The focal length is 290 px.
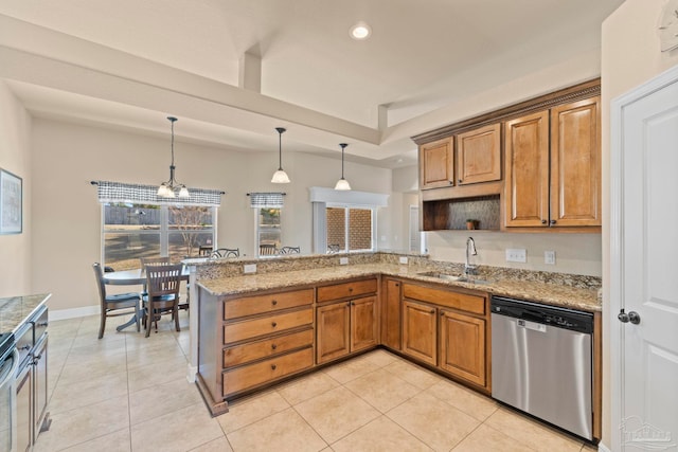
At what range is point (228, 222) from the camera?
5953mm

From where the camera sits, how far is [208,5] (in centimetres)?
198

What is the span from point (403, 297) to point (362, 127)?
202 centimetres

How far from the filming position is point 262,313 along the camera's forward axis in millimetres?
2441

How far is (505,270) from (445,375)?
115 centimetres

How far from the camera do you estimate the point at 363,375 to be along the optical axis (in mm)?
2791

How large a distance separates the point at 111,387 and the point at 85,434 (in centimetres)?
64

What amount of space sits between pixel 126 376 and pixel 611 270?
3.91 meters

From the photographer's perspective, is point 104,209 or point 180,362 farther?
point 104,209

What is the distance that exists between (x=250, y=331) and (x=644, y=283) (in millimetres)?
2505

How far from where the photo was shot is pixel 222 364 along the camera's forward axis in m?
2.26

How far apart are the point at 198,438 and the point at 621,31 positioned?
11.7 ft

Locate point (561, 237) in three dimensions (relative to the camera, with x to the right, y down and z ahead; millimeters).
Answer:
(1901, 99, 2514)

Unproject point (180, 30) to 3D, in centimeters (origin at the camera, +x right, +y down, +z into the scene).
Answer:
(-121, -150, 226)

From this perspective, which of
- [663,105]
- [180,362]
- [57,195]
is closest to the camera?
[663,105]

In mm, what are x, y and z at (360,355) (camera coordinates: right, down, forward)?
(234, 1394, 3180)

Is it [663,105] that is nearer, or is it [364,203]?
[663,105]

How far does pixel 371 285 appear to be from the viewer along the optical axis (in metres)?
3.20

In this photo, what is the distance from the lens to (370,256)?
3951 mm

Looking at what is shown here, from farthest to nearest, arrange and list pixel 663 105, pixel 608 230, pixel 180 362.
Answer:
pixel 180 362
pixel 608 230
pixel 663 105

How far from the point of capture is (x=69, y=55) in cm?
200

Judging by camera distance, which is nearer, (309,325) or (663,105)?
(663,105)

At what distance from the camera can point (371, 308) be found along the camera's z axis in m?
3.20
